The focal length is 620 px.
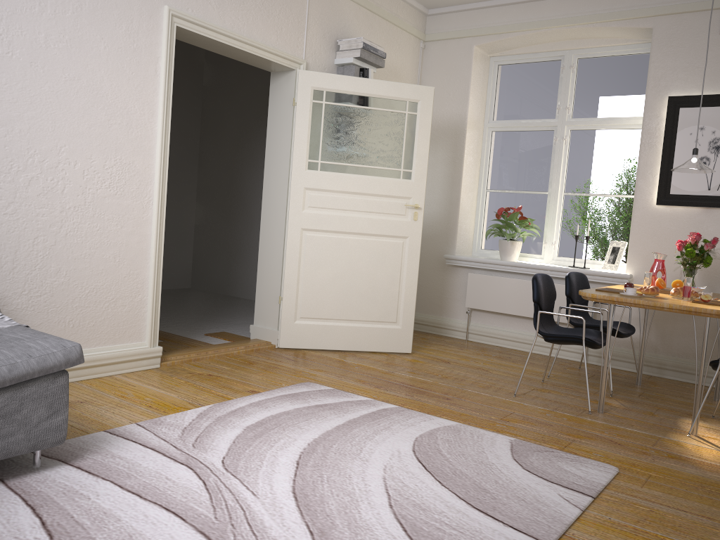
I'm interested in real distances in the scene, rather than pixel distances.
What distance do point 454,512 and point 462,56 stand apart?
4798mm

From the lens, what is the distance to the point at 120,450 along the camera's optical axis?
262 cm

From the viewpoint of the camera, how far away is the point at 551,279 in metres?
4.34

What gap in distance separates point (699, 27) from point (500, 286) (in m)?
2.62

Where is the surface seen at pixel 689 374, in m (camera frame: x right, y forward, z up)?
(2.41, 4.93, -0.82)

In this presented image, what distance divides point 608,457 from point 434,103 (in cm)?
412

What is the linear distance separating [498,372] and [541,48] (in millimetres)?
3174

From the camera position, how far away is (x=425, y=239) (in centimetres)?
630

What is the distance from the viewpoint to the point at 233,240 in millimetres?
7885

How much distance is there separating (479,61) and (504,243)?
6.01 feet

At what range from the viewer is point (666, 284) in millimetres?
4563

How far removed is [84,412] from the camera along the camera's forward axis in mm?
3089

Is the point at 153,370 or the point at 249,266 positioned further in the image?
the point at 249,266

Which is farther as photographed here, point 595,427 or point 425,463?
point 595,427

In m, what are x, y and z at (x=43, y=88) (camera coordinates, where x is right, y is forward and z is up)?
(-1.80, 3.29, 0.96)

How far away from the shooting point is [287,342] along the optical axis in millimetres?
4919

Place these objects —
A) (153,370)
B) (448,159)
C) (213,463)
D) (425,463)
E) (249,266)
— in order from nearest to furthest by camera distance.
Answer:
(213,463) < (425,463) < (153,370) < (448,159) < (249,266)

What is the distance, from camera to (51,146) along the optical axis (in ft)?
11.0

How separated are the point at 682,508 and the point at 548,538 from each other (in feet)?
2.45

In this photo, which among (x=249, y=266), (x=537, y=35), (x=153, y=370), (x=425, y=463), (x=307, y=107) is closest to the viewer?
(x=425, y=463)

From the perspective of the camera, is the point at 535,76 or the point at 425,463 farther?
the point at 535,76

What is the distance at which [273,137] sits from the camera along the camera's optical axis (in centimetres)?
495

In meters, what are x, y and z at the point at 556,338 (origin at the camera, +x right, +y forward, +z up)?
(1.10, 3.98, -0.43)
